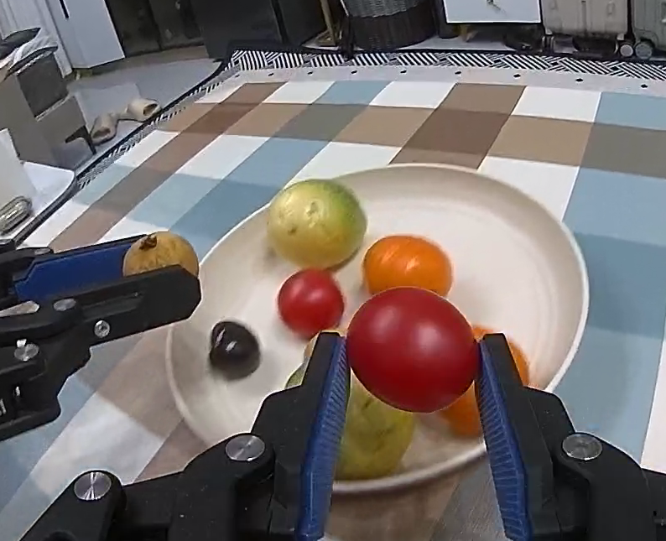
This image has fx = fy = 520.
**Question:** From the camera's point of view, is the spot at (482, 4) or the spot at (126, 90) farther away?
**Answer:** The spot at (126, 90)

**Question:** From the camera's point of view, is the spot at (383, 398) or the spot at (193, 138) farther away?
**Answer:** The spot at (193, 138)

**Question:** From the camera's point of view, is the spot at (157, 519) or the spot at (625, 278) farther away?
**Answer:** The spot at (625, 278)

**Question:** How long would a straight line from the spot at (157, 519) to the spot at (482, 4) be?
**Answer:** About 2070 mm

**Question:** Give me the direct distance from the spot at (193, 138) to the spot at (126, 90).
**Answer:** About 2663 mm

